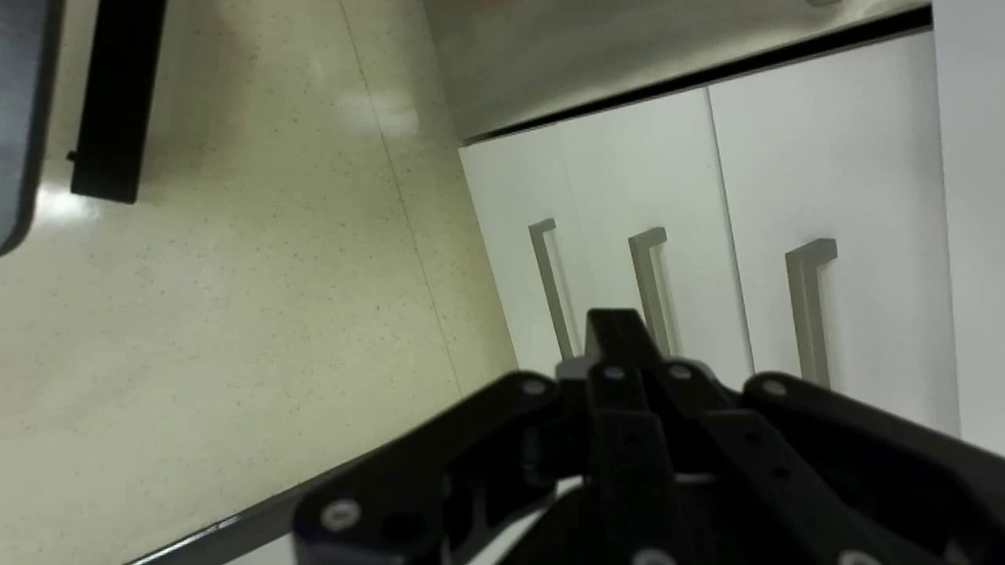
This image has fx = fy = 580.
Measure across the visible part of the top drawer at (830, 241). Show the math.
Physical size ≈ 13.9 cm
Endpoints: (736, 248), (946, 234)
Size in pixels = sqrt((946 - 736)^2 + (248 - 234)^2) = 210 px
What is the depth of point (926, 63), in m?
0.294
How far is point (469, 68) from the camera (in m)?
0.796
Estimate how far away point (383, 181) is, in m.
0.969
